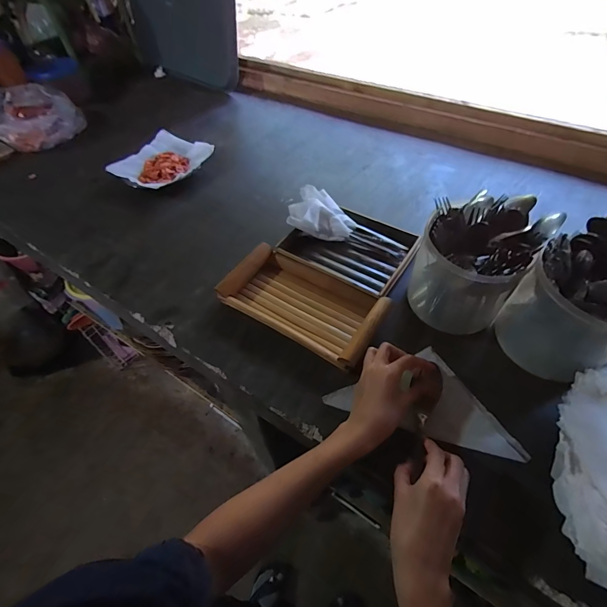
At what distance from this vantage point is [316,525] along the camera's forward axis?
3.856ft

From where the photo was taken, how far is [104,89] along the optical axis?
1.130 m

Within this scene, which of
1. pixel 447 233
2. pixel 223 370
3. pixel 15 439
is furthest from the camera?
pixel 15 439

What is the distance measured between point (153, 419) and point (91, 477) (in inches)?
12.73

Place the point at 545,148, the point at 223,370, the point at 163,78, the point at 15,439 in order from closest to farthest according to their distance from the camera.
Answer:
the point at 223,370
the point at 545,148
the point at 163,78
the point at 15,439

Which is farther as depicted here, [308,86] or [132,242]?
[308,86]

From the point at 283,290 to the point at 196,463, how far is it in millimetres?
1173

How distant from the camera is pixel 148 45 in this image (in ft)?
3.868

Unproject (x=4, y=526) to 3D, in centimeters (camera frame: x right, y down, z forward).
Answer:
(-121.6, 90.9, 138.1)

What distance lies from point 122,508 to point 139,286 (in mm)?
1277

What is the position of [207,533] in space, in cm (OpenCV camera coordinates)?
(-9.3, 22.3, 32.9)

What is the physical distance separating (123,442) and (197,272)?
120.4cm

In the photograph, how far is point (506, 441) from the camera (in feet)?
1.337

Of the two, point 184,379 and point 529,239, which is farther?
point 184,379

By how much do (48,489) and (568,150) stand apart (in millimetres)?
2074

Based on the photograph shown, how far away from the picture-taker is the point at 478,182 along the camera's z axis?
72.5 cm

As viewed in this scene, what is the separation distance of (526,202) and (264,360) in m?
0.405

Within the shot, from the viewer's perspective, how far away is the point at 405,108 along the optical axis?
0.890 meters

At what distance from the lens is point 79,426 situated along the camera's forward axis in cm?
144.8

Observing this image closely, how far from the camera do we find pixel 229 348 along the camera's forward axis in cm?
50.1

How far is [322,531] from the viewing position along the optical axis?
1160 millimetres

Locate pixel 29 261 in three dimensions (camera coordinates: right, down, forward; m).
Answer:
(-1.033, -0.160, 1.281)
